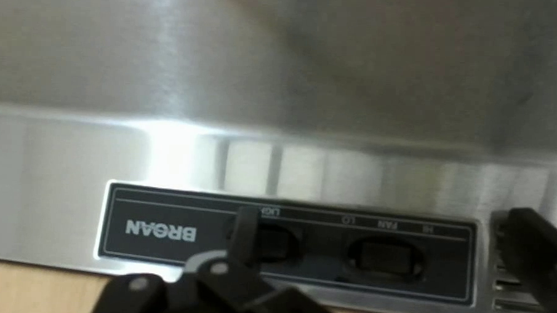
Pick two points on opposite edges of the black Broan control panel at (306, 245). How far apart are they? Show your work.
Real span ≈ 14.5 cm
Edge pixels: (102, 221), (475, 265)
Apparent span = √((475 - 102)² + (265 - 221)²) = 376 px
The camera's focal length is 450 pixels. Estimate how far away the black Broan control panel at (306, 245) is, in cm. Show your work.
Depth = focal length · real span / apparent span = 450 · 14.5 / 376 = 17.4 cm
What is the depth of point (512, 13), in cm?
10.9
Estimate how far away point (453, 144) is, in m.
0.166
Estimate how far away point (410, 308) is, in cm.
16.3
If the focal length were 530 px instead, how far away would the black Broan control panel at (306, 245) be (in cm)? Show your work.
Depth = focal length · real span / apparent span = 530 · 14.5 / 376 = 20.4 cm
